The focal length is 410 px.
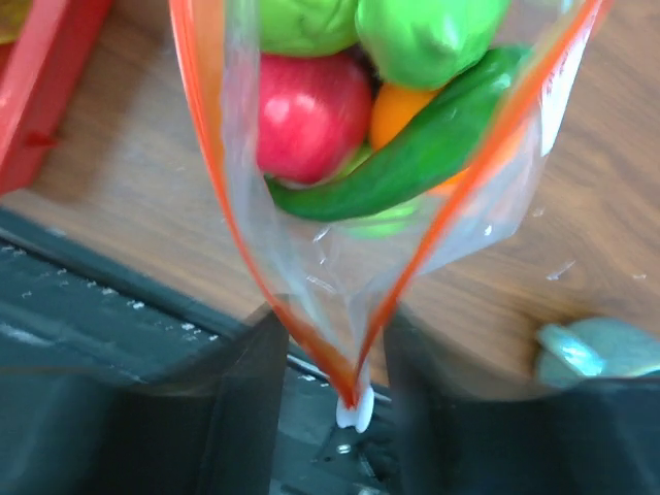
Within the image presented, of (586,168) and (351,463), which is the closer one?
(586,168)

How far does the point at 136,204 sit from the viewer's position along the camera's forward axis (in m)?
0.300

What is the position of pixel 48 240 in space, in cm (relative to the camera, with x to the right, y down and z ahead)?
(-21.6, -1.0, 30.0)

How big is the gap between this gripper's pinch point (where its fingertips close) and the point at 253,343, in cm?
5.7

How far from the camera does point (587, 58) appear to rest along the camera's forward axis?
12.18 inches

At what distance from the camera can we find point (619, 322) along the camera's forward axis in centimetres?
35.6

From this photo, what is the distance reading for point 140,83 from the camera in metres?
0.276

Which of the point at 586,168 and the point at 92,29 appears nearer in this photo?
the point at 92,29

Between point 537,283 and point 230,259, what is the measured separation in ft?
0.884

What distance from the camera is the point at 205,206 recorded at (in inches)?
12.08

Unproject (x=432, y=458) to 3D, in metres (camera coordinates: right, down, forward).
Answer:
(0.016, 0.035, 0.069)

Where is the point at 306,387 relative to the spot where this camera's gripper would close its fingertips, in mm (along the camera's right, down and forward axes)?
(-27, 102, 214)

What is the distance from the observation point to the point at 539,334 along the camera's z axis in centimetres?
34.0

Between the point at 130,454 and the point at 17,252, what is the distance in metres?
0.336

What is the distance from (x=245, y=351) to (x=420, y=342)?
0.042 m

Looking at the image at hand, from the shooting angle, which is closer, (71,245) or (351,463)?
(71,245)

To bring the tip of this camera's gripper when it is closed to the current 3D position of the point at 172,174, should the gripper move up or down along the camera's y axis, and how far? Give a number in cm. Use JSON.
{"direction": "up", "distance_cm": 7.6}

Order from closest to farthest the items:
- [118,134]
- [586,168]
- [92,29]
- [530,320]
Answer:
1. [92,29]
2. [118,134]
3. [586,168]
4. [530,320]

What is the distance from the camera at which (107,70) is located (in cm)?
27.2

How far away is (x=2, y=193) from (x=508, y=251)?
0.369 meters

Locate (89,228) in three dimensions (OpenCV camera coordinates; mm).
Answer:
(-186, -19, 301)

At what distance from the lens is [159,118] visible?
0.933 ft

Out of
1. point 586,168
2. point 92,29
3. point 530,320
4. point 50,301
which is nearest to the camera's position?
point 92,29

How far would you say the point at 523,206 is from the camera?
329mm

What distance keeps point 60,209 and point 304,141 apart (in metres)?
0.227

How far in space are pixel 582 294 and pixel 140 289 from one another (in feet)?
1.269

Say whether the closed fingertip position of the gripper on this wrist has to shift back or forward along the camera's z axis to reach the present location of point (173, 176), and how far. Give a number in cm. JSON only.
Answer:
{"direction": "forward", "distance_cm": 14.8}
